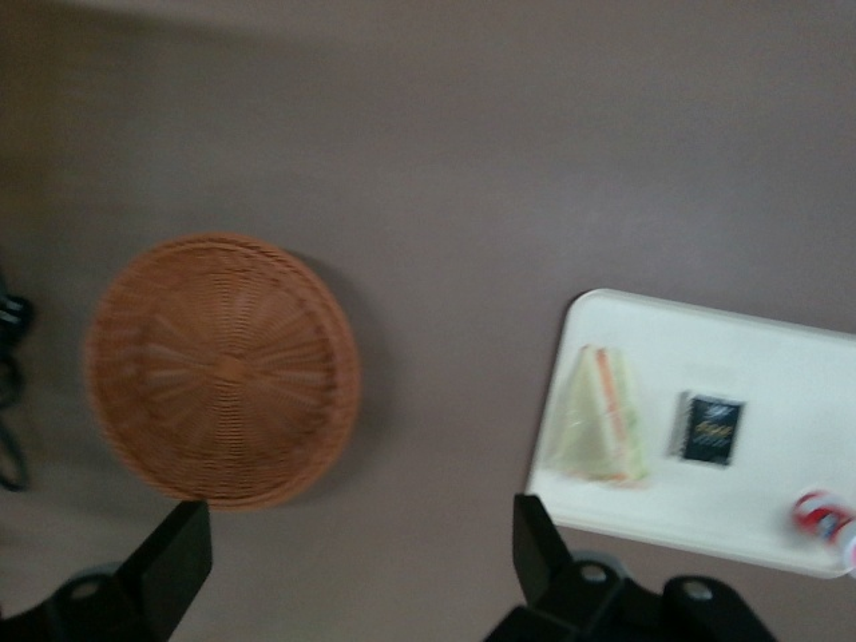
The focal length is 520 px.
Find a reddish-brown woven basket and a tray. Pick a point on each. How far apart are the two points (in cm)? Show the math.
Reddish-brown woven basket: pixel (224, 368), depth ≈ 57.8 cm
Tray: pixel (792, 373), depth ≈ 55.6 cm
Gap across the image ≈ 62.1 cm
Depth gap = 57.8 − 55.6 = 2.2 cm
Distance = √(gap across the image² + depth gap²) = √(62.1² + 2.2²) = 62.1 cm
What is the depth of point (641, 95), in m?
0.532
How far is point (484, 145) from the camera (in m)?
0.546
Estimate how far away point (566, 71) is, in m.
0.533
